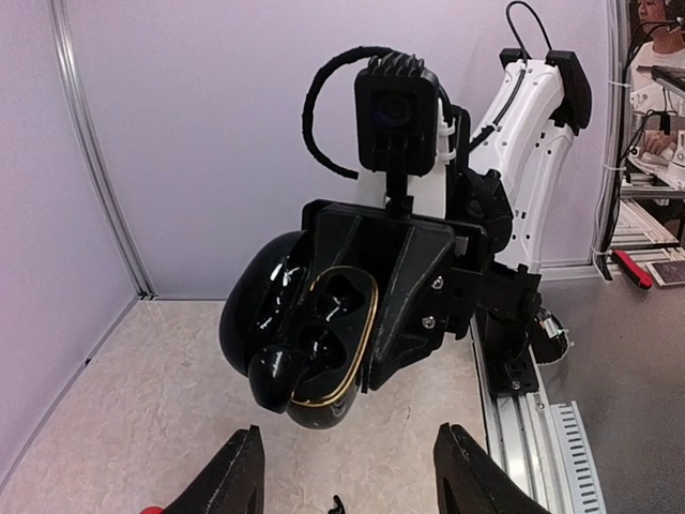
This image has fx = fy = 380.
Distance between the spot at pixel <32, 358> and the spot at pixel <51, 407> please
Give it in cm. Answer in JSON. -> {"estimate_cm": 9.8}
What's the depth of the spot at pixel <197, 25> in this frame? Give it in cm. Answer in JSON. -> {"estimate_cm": 53.7}
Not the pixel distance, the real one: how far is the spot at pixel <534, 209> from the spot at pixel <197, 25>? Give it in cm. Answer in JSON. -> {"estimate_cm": 60.6}
